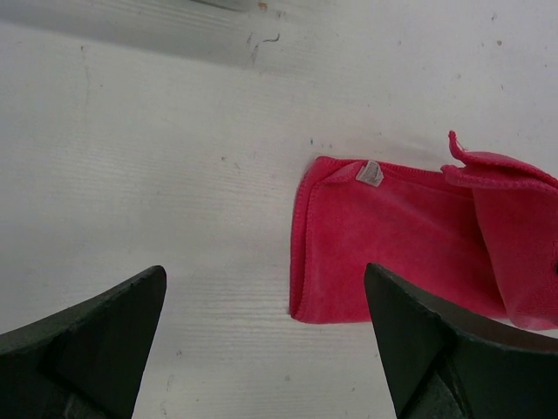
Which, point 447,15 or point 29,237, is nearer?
point 29,237

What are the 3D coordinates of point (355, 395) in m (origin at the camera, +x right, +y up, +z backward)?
(0.064, -0.165, -0.304)

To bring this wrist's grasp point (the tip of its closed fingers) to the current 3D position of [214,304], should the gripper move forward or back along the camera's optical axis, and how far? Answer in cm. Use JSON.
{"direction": "forward", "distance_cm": 11.7}

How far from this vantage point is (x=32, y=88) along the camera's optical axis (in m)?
0.228

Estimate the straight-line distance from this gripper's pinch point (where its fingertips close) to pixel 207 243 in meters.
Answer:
0.127

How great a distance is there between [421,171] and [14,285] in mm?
335

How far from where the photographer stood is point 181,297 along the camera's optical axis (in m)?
0.258

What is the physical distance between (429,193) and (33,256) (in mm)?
325

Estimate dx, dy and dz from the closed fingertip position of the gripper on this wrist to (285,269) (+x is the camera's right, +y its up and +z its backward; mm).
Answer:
(9, -23, -135)

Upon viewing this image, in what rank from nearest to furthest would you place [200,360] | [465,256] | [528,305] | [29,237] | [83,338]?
[83,338] → [29,237] → [200,360] → [528,305] → [465,256]

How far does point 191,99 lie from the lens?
0.261 m

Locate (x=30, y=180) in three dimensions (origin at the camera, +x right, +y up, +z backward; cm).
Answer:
(-17.2, 2.2, -22.7)

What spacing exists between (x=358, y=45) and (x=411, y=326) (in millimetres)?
281

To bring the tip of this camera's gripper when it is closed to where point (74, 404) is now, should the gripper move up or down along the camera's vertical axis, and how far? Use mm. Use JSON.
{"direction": "down", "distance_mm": 22}

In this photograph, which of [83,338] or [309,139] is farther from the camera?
[309,139]

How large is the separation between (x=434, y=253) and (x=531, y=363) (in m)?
0.290

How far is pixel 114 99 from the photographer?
244 mm

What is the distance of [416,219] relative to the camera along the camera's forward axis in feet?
1.031

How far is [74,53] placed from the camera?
9.27 inches

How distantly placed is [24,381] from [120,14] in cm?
26.2

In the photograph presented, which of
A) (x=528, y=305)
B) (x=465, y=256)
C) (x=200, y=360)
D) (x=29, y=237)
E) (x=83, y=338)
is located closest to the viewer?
(x=83, y=338)

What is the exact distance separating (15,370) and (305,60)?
286 mm

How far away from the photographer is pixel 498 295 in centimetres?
33.4

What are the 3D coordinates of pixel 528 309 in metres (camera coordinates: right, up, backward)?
(0.209, -0.083, -0.287)

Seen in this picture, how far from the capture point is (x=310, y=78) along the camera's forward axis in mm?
292

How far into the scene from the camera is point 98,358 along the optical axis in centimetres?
9.1
